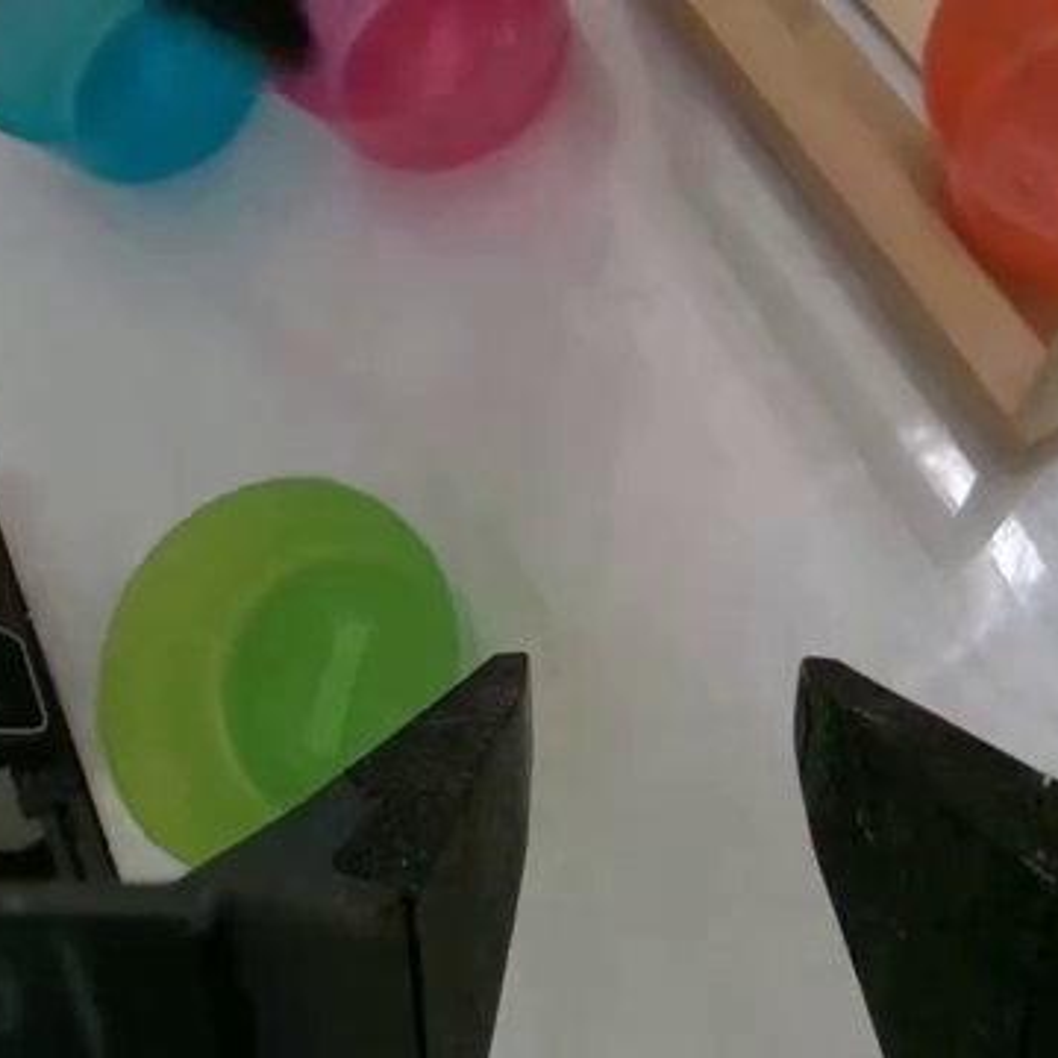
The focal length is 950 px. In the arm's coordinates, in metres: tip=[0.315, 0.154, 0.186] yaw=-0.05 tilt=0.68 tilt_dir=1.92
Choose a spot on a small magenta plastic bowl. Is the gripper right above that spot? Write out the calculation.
Small magenta plastic bowl: at (436, 69)
Going straight down, the gripper lands at: (802, 755)
Error right in the image ≈ -0.115 m
Error up in the image ≈ 0.246 m
Image right, in the arm's axes = (cos(yaw), sin(yaw)) = (cos(-0.05), sin(-0.05)) = (0.999, -0.050)
Image up, in the arm's axes = (-sin(yaw), cos(yaw)) = (0.050, 0.999)
Move = error right · image right + error up · image up = -0.115 · (0.999, -0.050) + 0.246 · (0.050, 0.999) = (-0.103, 0.252) m
New position = tip + move = (0.315, 0.154) + (-0.103, 0.252) = (0.212, 0.406) m
Distance to move = √((-0.103)² + 0.252²) = 0.272 m
Lined up (within 0.02 m)? 0.272 ≥ 0.02, so no
